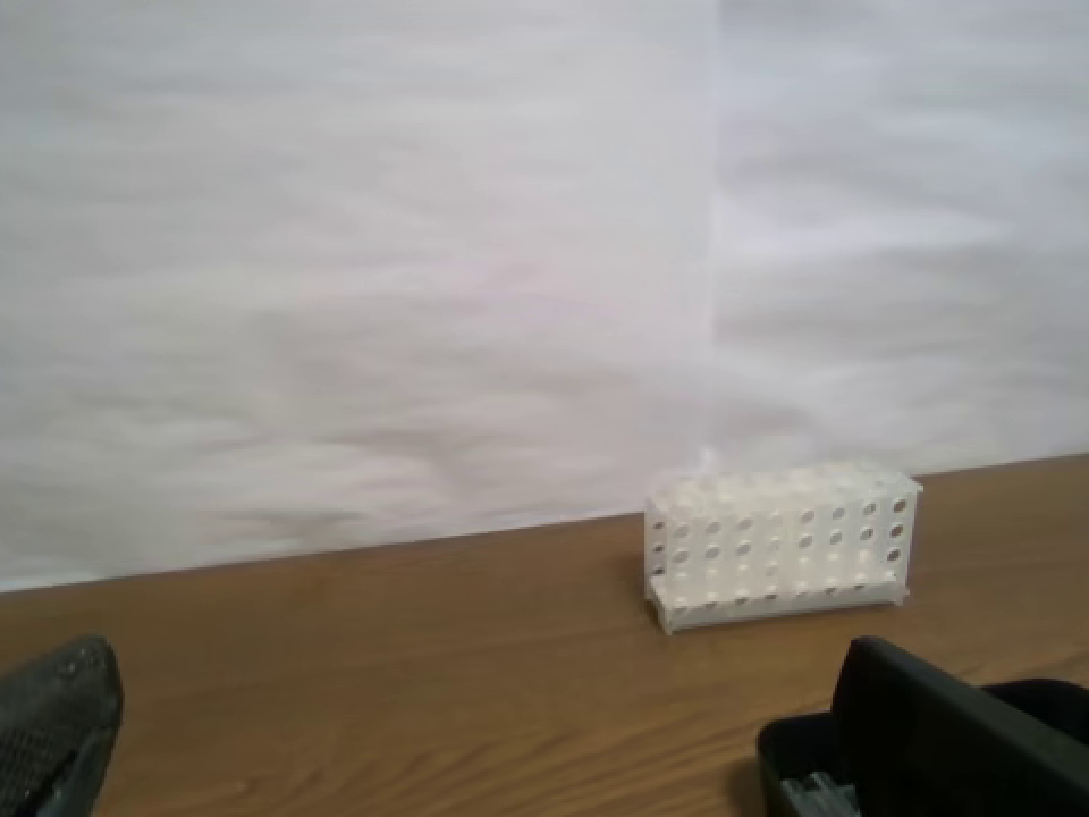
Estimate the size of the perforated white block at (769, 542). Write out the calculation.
Physical span ≈ 18.9 cm
Opposite edges: (645, 559), (910, 524)
Span in the image = √((910 - 645)² + (559 - 524)²) = 267 px
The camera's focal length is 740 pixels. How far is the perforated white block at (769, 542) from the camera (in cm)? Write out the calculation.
Depth = focal length · physical span / span in the image = 740 · 18.9 / 267 = 52.4 cm
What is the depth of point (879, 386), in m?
0.687
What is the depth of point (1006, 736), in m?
0.067
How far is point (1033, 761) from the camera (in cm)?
6.4
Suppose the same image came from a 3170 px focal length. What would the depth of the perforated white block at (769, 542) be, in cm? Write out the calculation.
Depth = focal length · physical span / span in the image = 3170 · 18.9 / 267 = 224.4 cm
